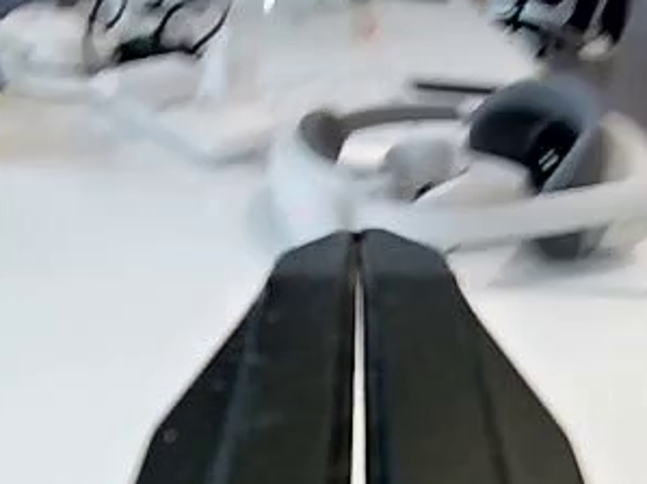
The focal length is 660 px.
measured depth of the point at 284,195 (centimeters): 47
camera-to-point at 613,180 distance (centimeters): 45
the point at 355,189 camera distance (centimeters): 44
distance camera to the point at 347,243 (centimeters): 9
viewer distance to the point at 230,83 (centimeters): 65
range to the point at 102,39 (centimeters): 82
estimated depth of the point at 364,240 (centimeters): 9
